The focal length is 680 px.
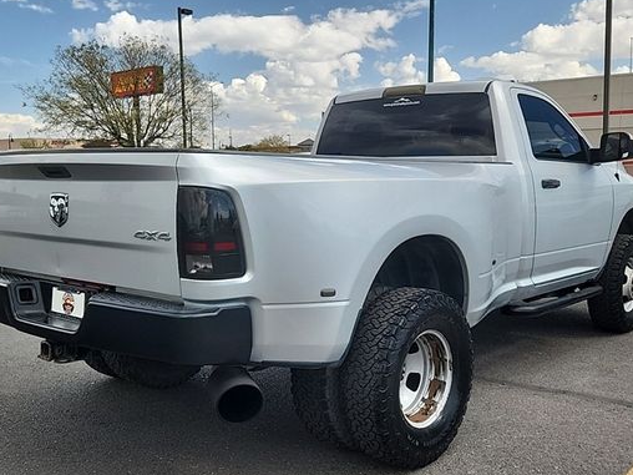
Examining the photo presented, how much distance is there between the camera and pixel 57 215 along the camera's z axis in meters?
3.06

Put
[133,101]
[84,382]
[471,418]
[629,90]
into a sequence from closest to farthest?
[471,418]
[84,382]
[133,101]
[629,90]

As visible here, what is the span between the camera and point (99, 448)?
349 cm

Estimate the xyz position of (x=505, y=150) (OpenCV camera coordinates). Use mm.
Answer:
(1187, -548, 4321)

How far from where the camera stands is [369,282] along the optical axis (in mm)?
2976

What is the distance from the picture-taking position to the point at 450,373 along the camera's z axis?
3.37 meters

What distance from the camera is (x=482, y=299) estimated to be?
3.87 meters

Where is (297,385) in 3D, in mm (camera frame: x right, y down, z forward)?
(-89, 680, 3117)

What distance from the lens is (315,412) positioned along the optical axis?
3.09 m

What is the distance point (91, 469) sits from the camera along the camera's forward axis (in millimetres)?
3238

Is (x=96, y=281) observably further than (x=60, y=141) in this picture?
No

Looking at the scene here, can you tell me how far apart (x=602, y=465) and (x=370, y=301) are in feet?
4.41

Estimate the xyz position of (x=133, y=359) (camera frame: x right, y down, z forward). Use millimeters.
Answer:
(-1052, 704, 3896)

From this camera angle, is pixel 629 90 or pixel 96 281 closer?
pixel 96 281

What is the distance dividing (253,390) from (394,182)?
3.71 ft

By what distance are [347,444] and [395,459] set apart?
0.74ft

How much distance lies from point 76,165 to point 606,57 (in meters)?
16.0

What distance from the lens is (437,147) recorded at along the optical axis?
4.59 metres

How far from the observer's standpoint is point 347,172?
2977 mm

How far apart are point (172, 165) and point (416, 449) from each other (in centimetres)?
167

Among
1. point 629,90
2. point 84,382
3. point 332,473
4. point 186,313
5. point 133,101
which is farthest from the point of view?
point 629,90

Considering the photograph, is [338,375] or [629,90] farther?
[629,90]

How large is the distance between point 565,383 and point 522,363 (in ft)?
1.61
